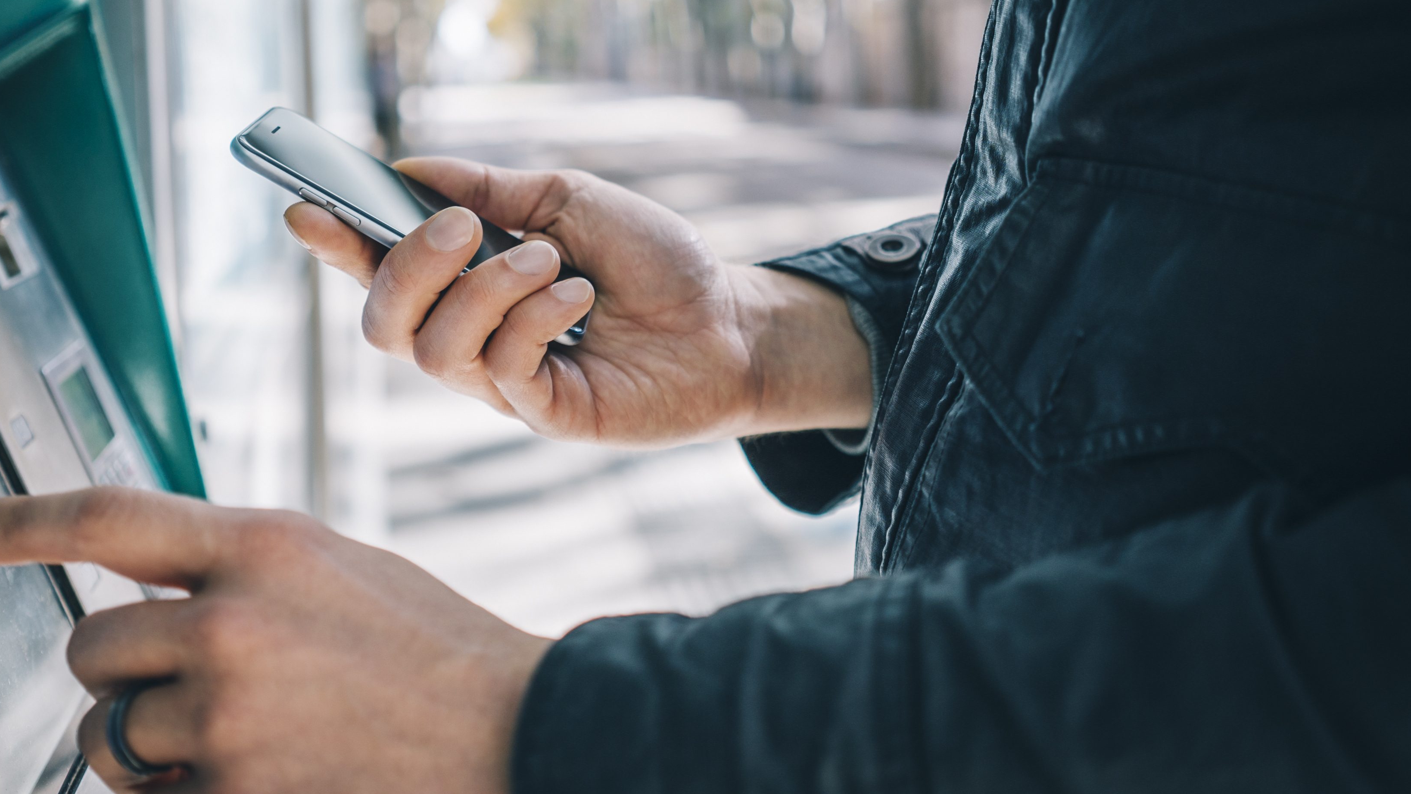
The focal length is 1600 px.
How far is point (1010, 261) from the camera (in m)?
0.402
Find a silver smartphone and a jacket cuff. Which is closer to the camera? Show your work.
Silver smartphone: at (359, 189), depth: about 48.5 cm
Jacket cuff: at (875, 320), depth: about 54.9 cm
Compare the depths: 48.5 < 54.9
Closer to the camera: silver smartphone
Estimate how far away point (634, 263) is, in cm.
56.0
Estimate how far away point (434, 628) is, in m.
0.326
